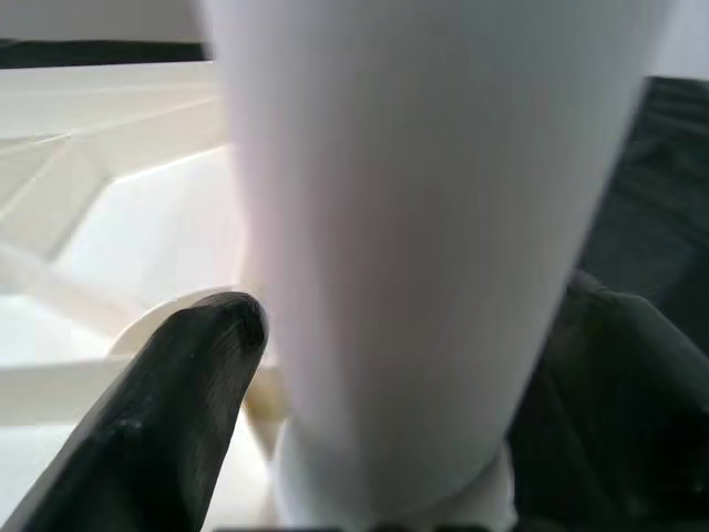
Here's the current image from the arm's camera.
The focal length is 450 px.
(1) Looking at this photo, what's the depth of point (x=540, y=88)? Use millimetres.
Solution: 45
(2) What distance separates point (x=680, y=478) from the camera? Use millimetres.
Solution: 61
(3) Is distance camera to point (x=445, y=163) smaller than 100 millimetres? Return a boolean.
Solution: True
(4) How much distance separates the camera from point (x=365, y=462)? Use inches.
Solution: 2.8
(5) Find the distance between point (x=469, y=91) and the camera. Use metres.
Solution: 0.048
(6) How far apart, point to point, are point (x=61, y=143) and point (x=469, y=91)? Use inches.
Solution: 13.3
